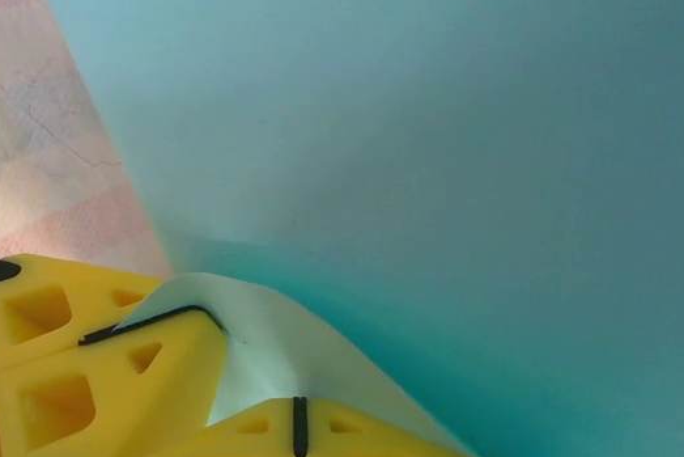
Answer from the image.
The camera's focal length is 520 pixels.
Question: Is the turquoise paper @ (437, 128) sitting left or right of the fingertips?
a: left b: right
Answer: b

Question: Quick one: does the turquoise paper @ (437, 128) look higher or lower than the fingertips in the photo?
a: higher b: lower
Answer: a

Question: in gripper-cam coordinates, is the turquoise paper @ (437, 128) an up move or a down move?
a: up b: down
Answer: a

